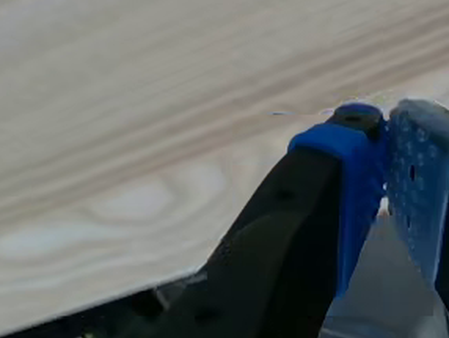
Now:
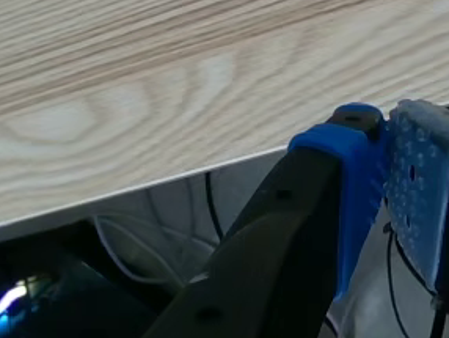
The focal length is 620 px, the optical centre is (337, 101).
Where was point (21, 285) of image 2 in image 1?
out of view
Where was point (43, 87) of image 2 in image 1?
[122, 169]
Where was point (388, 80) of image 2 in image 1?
out of view
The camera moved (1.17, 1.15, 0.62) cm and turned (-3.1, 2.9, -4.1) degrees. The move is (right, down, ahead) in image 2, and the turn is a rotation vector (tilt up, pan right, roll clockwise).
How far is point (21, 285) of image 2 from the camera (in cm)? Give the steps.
In image 1: out of view, so can't triangulate
Depth by eye ≈ 87.2 cm
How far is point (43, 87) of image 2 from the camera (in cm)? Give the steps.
In image 1: (122, 169)
Lens distortion: small
With the camera's turn undone = (122, 169) rotated by (3.1, -2.9, 4.1) degrees = (84, 119)
Disparity in x = 84 - 43 = 41 px
Pixels from centre = 84 - 337 = -253 px
Depth = (focal length * move right - pixels from centre * move ahead) / disparity = (620 * 1.17 - (-253) * 0.62) / 41 = (725.4 - (-156.86)) / 41 = 882.26 / 41 = 21.5 cm
